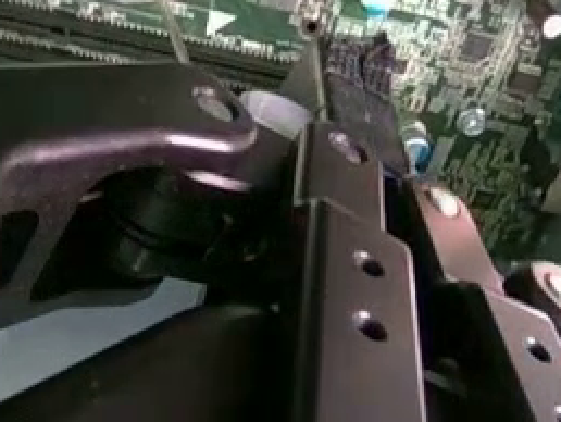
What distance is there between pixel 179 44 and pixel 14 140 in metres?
0.133

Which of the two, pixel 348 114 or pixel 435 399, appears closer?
pixel 435 399

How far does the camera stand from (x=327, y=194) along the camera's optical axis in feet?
0.380

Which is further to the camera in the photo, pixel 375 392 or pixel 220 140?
pixel 220 140

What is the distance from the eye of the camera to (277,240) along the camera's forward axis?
0.370ft

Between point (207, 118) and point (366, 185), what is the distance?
0.98 inches

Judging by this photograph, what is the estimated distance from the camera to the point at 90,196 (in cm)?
11.5

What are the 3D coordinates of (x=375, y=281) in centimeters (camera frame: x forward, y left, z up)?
(9.8, -1.1, -0.8)

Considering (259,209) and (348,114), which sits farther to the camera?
(348,114)

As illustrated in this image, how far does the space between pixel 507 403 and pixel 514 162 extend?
16.3 centimetres

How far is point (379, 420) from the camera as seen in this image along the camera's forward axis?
0.253ft

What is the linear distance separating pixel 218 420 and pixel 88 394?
0.040 feet

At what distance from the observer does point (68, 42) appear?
0.221 metres

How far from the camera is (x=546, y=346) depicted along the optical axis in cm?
10.5

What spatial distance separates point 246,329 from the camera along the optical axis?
9.1 centimetres

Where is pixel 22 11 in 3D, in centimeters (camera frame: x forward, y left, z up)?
(21.6, 6.4, 4.9)

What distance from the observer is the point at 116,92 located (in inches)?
4.30
